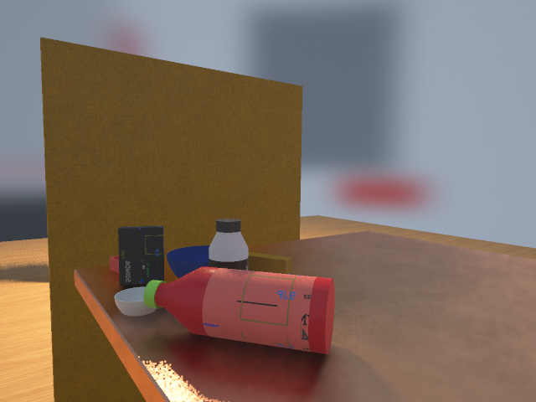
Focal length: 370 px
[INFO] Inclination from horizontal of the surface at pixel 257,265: 90°
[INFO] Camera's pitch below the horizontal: 5°
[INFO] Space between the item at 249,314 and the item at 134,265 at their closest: 14 centimeters
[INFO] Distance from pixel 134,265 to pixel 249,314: 28 centimeters
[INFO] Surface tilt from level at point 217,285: 42°
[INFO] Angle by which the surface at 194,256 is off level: 65°
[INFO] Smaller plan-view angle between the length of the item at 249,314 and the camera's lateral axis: 17°
